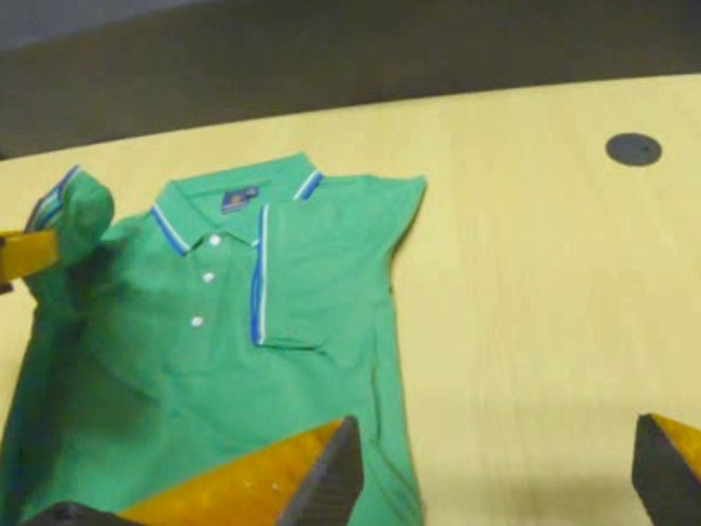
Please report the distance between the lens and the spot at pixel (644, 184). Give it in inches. 16.2 in
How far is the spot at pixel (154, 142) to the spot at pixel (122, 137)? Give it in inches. 2.8 in
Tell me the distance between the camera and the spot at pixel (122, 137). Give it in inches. 27.0 in
